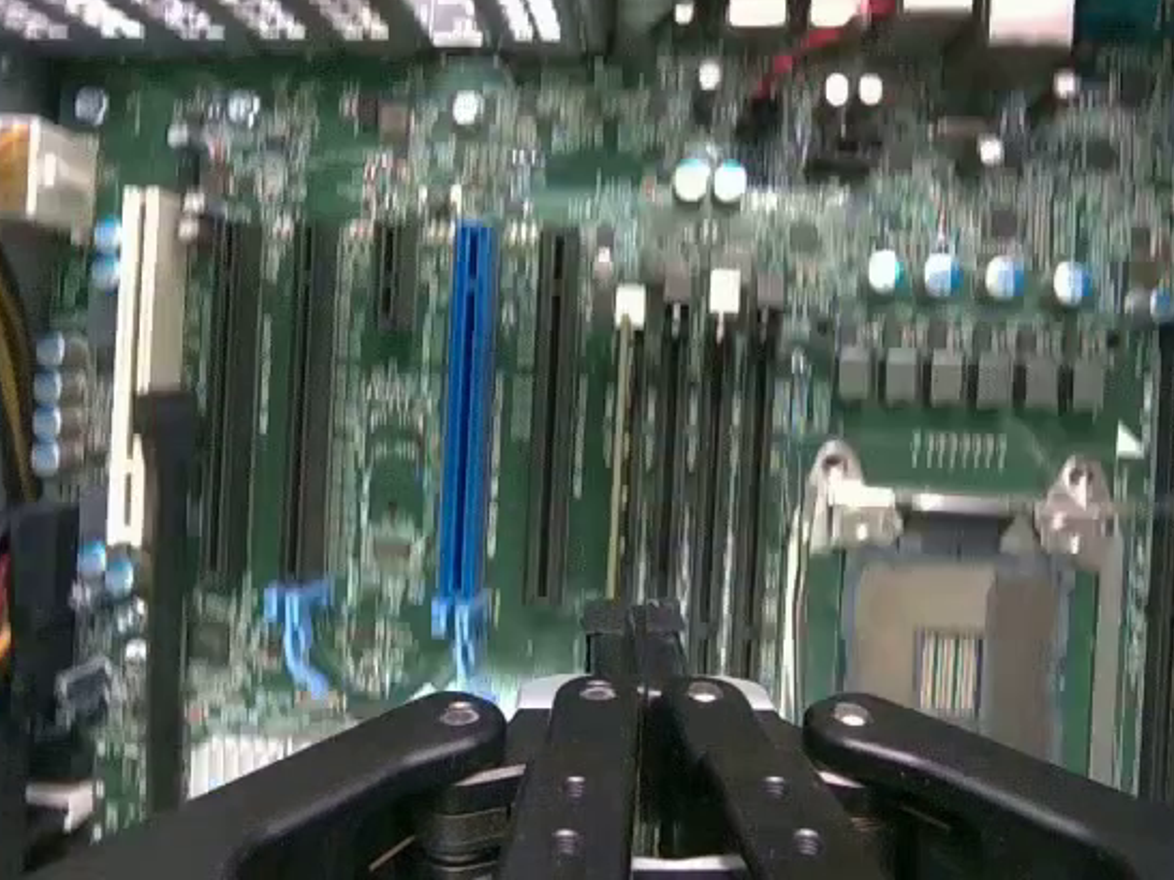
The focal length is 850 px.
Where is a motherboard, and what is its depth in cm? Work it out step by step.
Location: (784, 355)
Edge pixels: (44, 450), (1153, 414)
Span in pixels = √((1153 − 44)² + (450 − 414)²) = 1110 px
True span ≈ 26.9 cm
Depth = focal length × true span / span in pixels = 850 × 26.9 / 1110 = 20.6 cm
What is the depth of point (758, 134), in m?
0.202
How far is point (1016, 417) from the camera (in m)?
0.196
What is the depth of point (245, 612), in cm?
21.5
